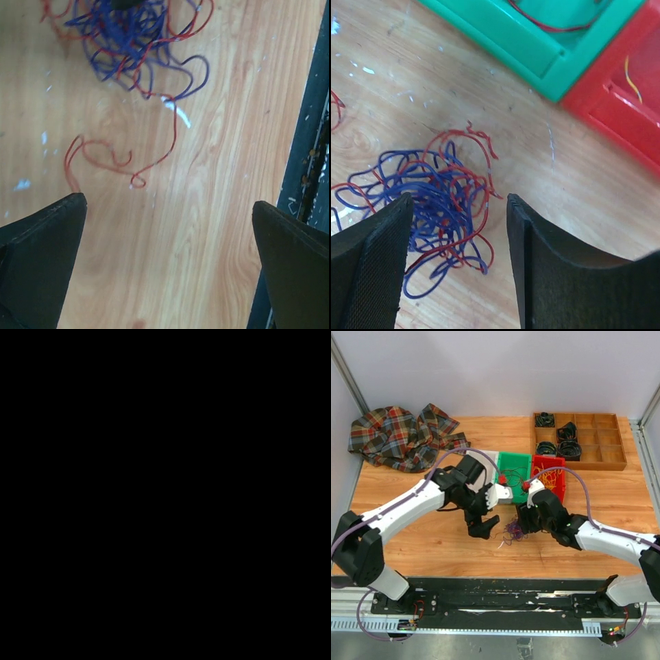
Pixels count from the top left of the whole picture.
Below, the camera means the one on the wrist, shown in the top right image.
The spot at pixel (x=596, y=102) is how far from the camera in cm? Answer in JSON.
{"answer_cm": 16.0}
What distance is there between the spot at pixel (x=354, y=131) and the spot at pixel (x=366, y=163) in cm? Answer in JSON.
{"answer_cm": 2.5}
Length of the straight line joining the spot at pixel (x=554, y=180) and the spot at pixel (x=596, y=102) in cm? Answer in JSON.
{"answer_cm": 6.2}
I'm checking: the spot at pixel (x=386, y=239) further than 20 centimetres from the camera? Answer in JSON.
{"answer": false}
Quick one: depth of the spot at pixel (x=554, y=180) in cm? Answer in JSON.
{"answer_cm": 20.2}
Based on this photo, what's the distance between the spot at pixel (x=563, y=246) and the spot at pixel (x=517, y=221) in cm? Answer in JSON.
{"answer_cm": 2.8}
is the spot at pixel (x=563, y=246) more distant from the lens than the spot at pixel (x=354, y=131)
Answer in JSON.
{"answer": false}
